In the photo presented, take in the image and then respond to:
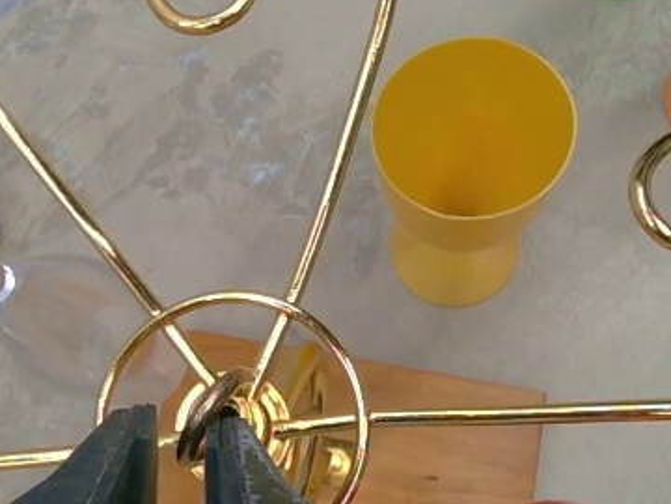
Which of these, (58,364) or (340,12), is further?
(340,12)

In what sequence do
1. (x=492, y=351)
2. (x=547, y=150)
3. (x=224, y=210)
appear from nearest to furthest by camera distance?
(x=547, y=150) < (x=492, y=351) < (x=224, y=210)

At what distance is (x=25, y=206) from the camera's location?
1.741 ft

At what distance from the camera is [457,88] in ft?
1.245

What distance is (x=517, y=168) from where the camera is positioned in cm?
39.1

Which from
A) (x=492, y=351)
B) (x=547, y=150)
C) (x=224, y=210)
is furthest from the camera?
(x=224, y=210)

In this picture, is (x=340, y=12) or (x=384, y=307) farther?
(x=340, y=12)

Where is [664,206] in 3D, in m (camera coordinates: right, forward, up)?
(0.189, 0.500, 0.026)

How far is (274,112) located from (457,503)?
0.885 feet

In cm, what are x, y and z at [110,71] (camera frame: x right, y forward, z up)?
(-16.1, 55.8, 12.8)

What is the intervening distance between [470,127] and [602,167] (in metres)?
0.145

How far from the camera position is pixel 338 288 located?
498 millimetres

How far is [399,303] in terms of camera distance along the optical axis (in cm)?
49.4

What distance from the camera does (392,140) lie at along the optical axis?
371 millimetres

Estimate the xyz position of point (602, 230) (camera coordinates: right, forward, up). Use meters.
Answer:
(0.154, 0.498, 0.012)

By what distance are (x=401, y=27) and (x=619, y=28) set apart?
135mm

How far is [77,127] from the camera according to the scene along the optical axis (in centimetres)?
54.6

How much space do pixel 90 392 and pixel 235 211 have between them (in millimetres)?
149

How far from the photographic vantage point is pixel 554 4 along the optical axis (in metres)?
0.545

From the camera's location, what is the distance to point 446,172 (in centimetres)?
42.3

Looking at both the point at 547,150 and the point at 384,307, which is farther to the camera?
the point at 384,307

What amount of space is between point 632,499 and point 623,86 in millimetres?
246

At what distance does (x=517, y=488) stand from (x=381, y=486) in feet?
0.236
